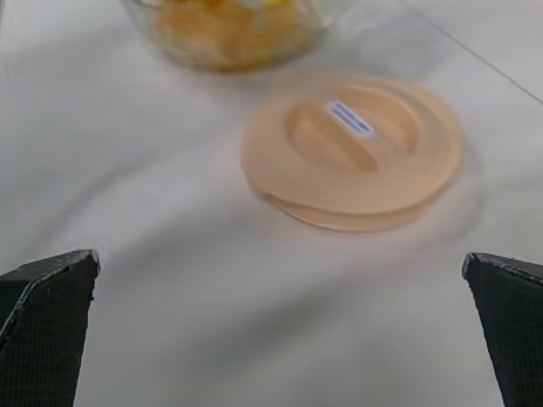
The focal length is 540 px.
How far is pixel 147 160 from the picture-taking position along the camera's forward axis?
34.9 centimetres

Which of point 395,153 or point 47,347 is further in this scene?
point 395,153

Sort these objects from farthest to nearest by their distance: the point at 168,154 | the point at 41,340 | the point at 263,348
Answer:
the point at 168,154 > the point at 263,348 > the point at 41,340

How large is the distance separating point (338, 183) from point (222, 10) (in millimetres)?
175

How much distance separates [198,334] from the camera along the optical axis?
0.26 meters

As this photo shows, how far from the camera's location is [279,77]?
41.3 centimetres

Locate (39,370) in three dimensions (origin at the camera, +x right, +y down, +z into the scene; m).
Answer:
(-0.031, 0.022, 0.070)

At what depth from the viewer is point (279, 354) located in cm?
25.3

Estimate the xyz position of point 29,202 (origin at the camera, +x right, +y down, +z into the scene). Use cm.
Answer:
(-14.9, 0.0, 32.4)

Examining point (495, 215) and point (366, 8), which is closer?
point (495, 215)

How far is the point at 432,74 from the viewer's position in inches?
16.36

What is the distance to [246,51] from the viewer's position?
0.41 metres

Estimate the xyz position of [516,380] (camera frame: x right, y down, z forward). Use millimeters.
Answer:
(38, 27, 84)

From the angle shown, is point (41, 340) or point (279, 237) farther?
point (279, 237)

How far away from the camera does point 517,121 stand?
37.7 centimetres

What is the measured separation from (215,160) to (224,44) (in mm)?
101

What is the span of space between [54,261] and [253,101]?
32.2 centimetres

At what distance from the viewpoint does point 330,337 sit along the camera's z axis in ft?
0.85

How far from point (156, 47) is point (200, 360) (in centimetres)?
26.7

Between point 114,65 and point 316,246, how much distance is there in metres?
0.23

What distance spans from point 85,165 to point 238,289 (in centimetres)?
14.1

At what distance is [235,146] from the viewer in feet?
1.18

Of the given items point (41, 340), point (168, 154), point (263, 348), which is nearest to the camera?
point (41, 340)
